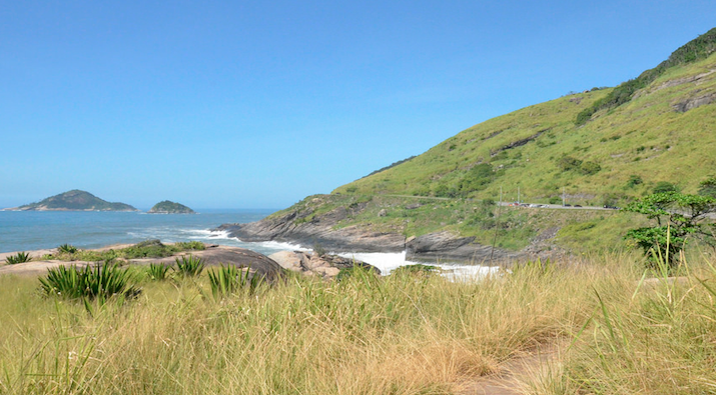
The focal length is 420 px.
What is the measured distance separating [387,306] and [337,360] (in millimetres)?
1449

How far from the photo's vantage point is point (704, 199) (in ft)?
37.9

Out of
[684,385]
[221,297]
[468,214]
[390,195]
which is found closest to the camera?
[684,385]

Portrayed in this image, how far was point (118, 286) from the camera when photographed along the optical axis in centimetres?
715

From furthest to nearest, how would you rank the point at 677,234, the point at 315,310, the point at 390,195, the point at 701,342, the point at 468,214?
the point at 390,195, the point at 468,214, the point at 677,234, the point at 315,310, the point at 701,342

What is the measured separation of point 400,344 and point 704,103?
77662mm

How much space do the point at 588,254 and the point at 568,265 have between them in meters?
1.10

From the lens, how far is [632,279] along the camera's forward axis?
567 cm

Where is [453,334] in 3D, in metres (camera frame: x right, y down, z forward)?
(0.96, 1.38, 4.19)

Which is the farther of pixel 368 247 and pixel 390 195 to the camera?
pixel 390 195

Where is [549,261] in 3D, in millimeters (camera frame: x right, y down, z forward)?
(3558, 1189, 7595)

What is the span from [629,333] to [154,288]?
7844 mm

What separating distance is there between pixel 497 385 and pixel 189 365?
2445 millimetres

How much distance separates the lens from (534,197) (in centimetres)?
5868

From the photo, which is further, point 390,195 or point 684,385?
point 390,195

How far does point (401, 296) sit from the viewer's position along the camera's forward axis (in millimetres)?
5329

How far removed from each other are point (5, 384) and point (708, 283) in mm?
5177

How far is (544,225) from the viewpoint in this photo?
41.8m

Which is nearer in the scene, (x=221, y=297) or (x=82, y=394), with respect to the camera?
(x=82, y=394)

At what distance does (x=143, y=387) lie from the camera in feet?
10.4

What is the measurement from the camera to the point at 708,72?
68251 mm

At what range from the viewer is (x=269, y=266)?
13.6 metres

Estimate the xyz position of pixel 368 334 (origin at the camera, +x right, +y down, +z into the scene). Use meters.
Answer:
(0.11, 1.34, 4.13)
